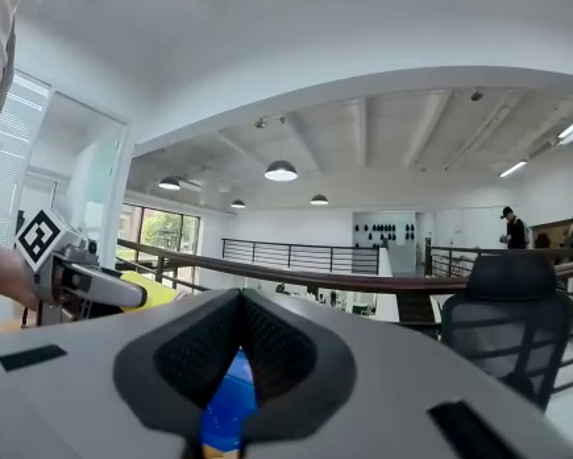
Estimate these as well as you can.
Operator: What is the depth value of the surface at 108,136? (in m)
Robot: 1.509 m, roughly.
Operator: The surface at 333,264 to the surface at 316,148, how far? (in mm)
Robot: approx 3737 mm
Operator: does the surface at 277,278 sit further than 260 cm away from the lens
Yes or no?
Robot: no
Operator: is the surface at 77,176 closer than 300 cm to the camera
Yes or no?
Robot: yes
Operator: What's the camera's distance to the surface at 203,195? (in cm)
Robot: 485.7 cm, roughly.
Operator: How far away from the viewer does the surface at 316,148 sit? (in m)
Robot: Estimated at 5.040 m.
